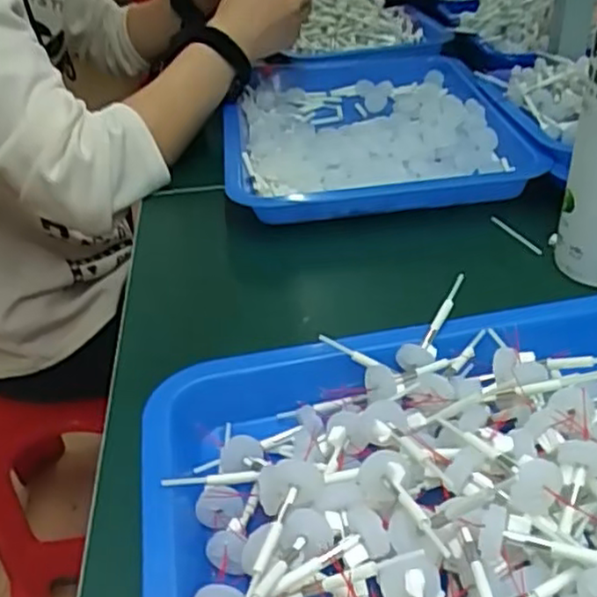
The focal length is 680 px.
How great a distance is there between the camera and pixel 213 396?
0.368 metres

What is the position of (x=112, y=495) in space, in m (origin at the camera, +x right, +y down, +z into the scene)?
(-0.184, 0.197, 0.687)

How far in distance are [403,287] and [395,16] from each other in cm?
60.6

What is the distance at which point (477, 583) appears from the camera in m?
0.241

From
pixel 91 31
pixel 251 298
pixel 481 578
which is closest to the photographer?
pixel 481 578

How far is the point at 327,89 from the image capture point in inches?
31.38

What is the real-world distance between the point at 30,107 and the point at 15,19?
62 millimetres

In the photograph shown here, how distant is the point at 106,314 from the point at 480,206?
476 millimetres

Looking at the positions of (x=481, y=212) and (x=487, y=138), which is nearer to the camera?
(x=481, y=212)

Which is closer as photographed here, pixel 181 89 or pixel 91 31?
pixel 181 89

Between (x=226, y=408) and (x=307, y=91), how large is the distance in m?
0.505

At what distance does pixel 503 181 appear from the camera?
53.5 cm

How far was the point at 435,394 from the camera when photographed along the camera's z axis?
1.092 feet

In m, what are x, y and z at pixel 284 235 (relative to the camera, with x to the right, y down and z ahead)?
(-0.010, -0.050, 0.554)

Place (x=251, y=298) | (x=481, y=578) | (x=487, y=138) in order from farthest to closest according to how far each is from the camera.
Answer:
(x=487, y=138)
(x=251, y=298)
(x=481, y=578)

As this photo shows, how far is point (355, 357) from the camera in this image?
1.192 ft

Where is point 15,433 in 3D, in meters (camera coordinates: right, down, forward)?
(-0.368, 0.179, 0.925)

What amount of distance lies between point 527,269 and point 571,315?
0.384ft

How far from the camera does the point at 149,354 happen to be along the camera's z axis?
60.4 centimetres

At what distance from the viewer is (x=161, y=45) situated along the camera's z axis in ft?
3.052

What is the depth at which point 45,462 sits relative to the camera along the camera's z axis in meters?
1.378

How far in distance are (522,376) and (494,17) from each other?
668 mm

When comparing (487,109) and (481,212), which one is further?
(487,109)
